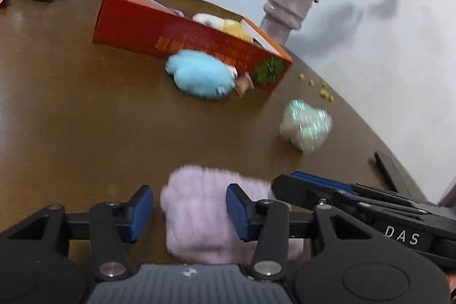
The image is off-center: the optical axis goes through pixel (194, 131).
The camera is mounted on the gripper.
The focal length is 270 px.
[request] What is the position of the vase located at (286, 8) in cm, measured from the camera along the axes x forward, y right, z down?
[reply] 70.5, 28.2, -35.3
